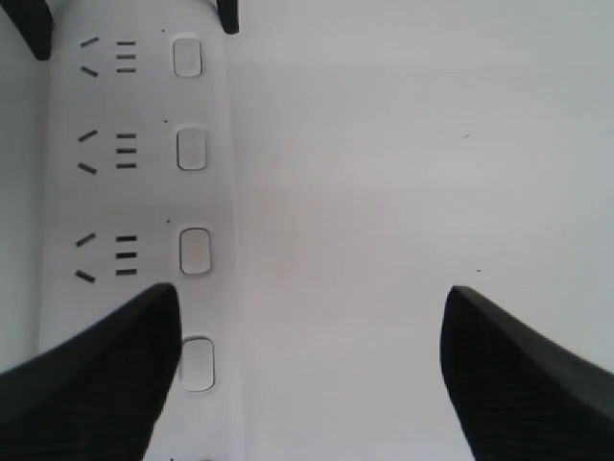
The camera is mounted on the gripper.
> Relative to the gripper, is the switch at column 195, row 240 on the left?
Yep
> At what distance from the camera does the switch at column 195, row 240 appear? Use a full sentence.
In this image, the depth of the switch at column 195, row 240 is roughly 18.9cm.
